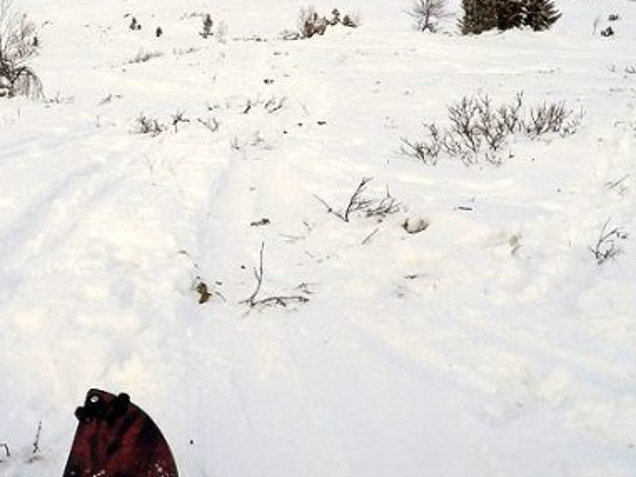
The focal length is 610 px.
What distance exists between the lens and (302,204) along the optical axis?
509 centimetres

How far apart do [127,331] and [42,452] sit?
36.7 inches

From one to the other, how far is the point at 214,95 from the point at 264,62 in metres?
3.51

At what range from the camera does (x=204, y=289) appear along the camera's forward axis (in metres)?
3.53

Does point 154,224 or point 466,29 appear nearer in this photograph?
point 154,224

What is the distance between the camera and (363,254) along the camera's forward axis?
13.8 feet

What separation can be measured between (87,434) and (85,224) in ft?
8.14

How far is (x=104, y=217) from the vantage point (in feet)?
14.6

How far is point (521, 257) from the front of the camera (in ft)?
13.2

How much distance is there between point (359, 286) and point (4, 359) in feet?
6.82

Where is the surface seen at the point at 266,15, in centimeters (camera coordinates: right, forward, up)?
(-212, 2322, 821)

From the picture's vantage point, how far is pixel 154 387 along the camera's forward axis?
8.87 ft

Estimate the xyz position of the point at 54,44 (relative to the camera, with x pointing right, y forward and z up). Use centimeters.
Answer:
(-862, 1901, 637)

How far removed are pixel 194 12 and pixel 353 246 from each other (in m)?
22.4

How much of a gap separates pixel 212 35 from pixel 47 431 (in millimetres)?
18852

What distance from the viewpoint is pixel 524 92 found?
8.82 metres

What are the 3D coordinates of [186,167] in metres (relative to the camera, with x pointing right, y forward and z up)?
(-1.31, 5.85, 0.69)

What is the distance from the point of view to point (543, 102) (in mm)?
7688

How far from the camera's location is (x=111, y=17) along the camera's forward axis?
78.3ft
